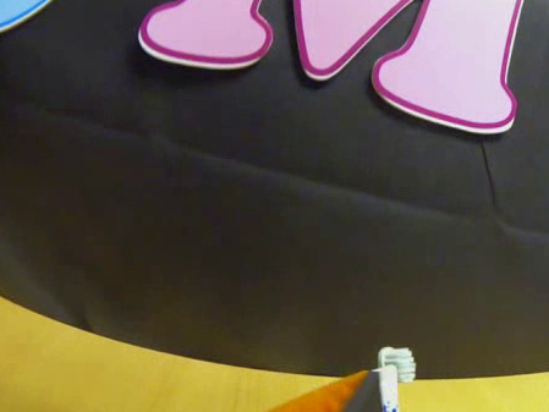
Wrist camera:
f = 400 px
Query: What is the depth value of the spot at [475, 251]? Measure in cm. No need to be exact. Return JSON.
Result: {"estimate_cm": 34}
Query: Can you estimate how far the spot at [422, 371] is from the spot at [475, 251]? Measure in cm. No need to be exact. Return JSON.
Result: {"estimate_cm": 17}
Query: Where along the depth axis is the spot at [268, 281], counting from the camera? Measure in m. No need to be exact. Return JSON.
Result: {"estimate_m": 0.36}
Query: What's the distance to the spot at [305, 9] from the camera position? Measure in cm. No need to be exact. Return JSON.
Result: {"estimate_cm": 31}
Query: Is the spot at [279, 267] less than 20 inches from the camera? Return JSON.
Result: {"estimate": true}
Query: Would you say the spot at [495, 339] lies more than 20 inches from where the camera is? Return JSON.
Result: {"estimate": false}
